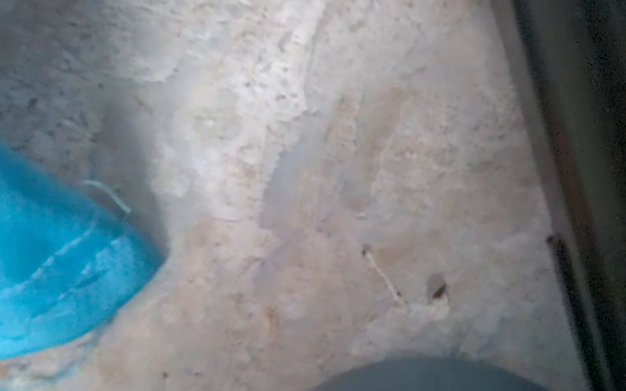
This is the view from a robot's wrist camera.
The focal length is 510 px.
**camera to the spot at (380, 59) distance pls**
3.9 inches

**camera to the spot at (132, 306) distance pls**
4.7 inches

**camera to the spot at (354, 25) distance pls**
4.0 inches

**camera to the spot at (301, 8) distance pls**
4.1 inches

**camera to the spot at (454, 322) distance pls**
3.8 inches

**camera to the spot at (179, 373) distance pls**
4.6 inches

